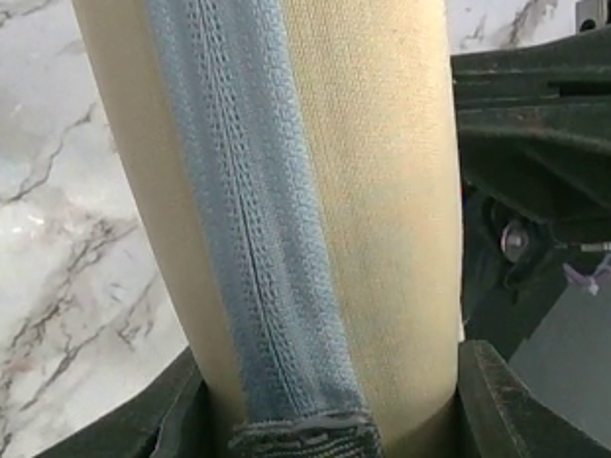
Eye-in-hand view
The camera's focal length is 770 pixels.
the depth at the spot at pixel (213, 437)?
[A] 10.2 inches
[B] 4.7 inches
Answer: [B] 4.7 inches
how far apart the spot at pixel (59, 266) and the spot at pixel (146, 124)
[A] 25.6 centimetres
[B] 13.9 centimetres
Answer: [A] 25.6 centimetres
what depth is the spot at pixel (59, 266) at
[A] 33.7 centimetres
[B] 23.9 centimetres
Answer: [A] 33.7 centimetres
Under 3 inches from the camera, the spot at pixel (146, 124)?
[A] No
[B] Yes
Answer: [A] No
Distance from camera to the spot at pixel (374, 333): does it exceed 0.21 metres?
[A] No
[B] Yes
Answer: [A] No
